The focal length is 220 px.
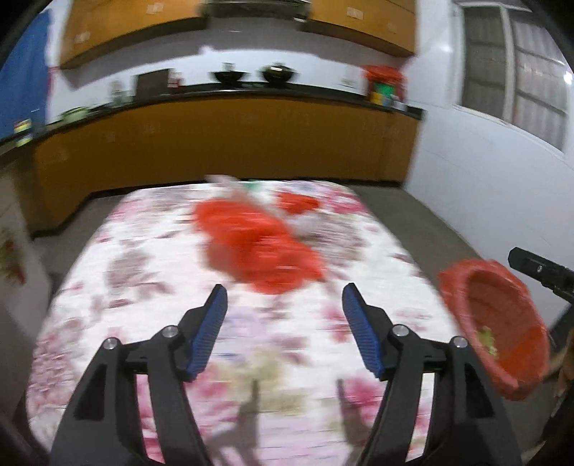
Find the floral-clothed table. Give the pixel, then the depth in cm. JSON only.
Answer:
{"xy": [144, 272], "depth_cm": 24.8}

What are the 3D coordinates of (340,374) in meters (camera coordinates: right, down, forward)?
(0.050, 0.128, 0.168)

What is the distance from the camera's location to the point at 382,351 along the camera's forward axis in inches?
2.57

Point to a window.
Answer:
[517,68]

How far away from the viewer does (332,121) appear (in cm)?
151.0

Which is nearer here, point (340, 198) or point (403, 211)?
point (340, 198)

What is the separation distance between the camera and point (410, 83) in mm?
1559

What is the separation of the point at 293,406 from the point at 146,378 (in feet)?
0.441

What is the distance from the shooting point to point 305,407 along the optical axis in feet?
0.465

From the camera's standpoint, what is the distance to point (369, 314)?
0.085 metres

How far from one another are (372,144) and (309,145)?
56.7 cm

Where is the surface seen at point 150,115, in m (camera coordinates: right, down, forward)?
(-0.981, -0.865, 1.207)

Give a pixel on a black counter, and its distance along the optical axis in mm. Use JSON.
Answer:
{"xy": [233, 93], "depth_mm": 1275}

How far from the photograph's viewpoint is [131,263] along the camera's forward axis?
25.9 cm

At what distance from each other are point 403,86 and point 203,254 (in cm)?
242.8

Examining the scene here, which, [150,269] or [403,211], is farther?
[403,211]

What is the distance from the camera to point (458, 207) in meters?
1.332

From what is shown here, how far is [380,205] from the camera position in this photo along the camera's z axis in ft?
5.335

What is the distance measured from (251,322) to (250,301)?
28 millimetres

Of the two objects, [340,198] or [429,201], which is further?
[429,201]
